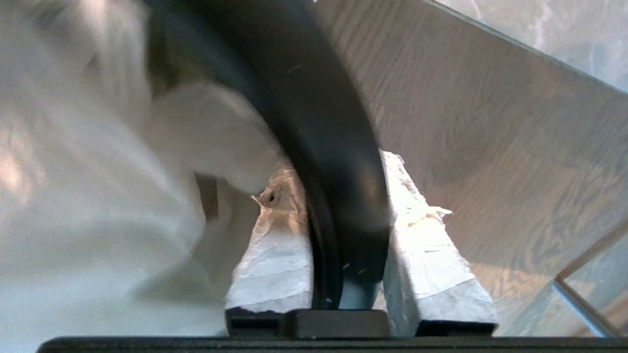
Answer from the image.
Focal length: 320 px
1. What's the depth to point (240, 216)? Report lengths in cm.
47.6 cm
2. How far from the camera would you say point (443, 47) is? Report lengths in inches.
16.7 in
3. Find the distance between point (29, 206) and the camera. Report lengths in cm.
38.2 cm
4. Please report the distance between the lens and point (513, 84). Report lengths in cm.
46.0 cm
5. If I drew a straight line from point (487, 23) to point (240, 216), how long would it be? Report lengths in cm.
44.3 cm
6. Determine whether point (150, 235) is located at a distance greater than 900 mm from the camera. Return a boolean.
False
